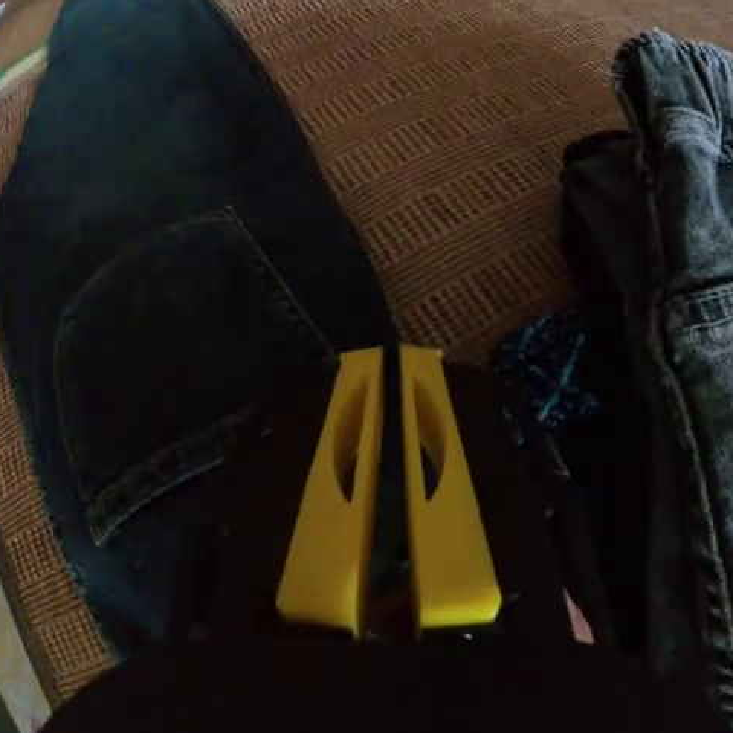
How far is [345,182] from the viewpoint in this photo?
0.901ft

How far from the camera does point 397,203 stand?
0.262 m

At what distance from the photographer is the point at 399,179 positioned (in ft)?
0.884

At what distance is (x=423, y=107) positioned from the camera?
0.290 m

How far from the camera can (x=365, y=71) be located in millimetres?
300

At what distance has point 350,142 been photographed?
0.285 m

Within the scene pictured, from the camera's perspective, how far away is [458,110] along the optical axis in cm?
28.5

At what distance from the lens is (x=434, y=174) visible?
265 mm
